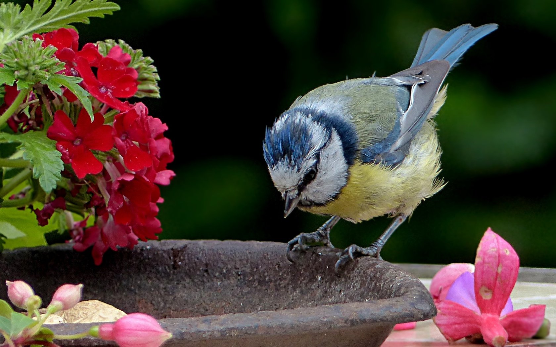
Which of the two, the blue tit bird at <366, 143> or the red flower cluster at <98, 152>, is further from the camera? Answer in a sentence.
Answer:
The blue tit bird, it's more distant.
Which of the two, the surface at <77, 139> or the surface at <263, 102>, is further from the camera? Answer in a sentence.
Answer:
The surface at <263, 102>, it's more distant.
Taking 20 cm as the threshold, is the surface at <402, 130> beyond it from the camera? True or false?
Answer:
True
